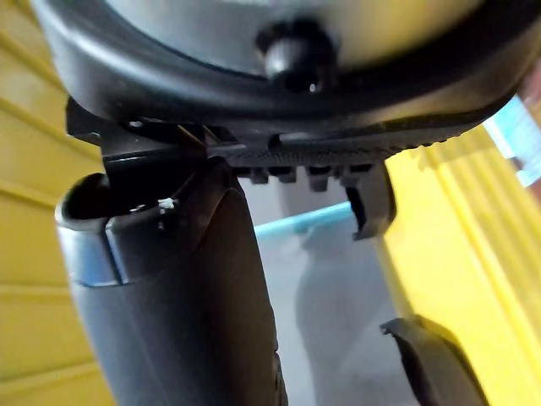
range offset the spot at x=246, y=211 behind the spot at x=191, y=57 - 34mm
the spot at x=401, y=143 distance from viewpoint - 70mm
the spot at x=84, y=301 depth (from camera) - 58mm
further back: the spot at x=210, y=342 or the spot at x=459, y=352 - the spot at x=459, y=352
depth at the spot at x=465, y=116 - 61mm
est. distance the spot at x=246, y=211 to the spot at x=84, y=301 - 47mm
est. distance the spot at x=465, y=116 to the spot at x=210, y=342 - 82mm
